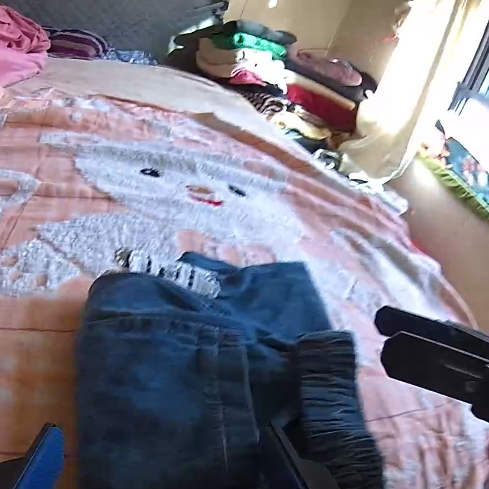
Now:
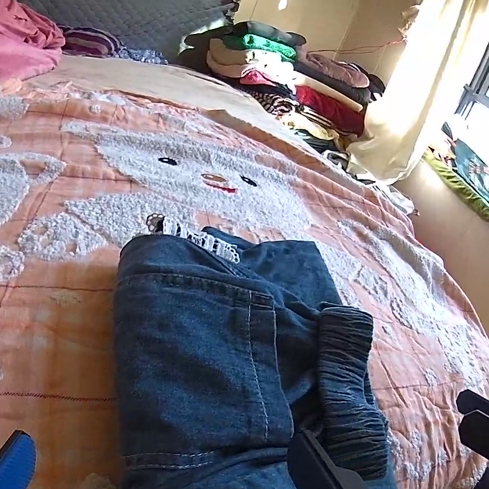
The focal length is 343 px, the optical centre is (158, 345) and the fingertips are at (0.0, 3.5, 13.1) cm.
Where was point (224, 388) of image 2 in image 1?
[184, 441]
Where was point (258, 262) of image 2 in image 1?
[241, 289]
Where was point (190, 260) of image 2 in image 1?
[156, 299]
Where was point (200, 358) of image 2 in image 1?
[158, 411]
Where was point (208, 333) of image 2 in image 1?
[168, 380]
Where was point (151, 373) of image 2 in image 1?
[104, 434]
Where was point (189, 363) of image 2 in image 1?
[144, 419]
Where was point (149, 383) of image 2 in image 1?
[103, 445]
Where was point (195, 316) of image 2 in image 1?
[155, 362]
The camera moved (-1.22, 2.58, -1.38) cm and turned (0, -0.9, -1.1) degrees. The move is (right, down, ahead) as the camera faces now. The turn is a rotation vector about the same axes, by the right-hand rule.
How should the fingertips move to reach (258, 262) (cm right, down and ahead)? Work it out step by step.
Same point in image 1: (241, 289)
Lens distortion: too large to triangulate
Estimated depth ≈ 24.2 cm
Right of the camera ≈ 7.4 cm
Down from the camera ≈ -6.2 cm
Offset = (right, down, depth) - fingertips = (7.4, -6.2, 24.2) - (0.0, 3.5, 13.1) = (7.4, -9.7, 11.1) cm
Would closing now pinch that exact spot? no
